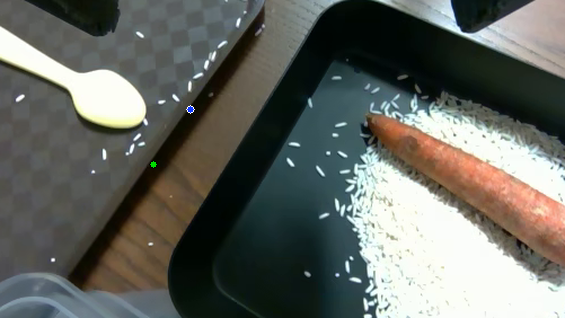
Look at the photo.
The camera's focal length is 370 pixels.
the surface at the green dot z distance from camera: 0.228 metres.
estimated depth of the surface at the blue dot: 0.235 metres.
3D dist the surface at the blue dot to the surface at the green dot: 0.041 metres.
